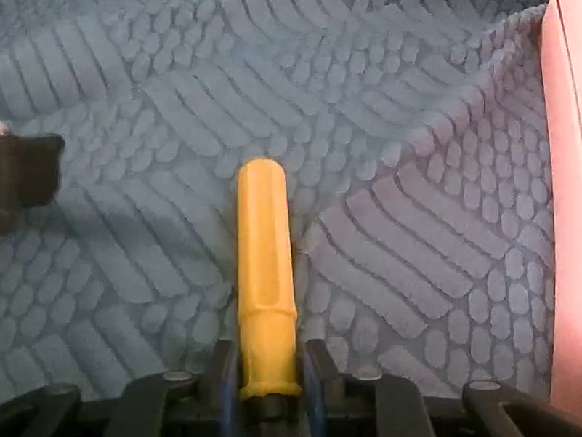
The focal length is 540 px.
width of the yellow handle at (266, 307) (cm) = 1.4
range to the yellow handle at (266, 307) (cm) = 13.8
